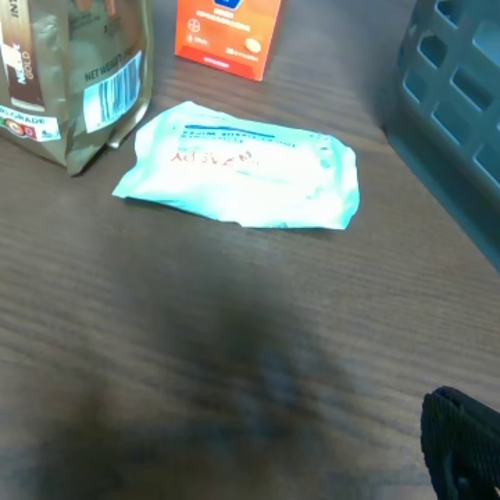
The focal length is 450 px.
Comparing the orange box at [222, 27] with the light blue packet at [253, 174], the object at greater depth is the orange box.
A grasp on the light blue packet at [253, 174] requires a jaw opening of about 56 mm.
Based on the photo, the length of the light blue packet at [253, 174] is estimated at 128 mm.
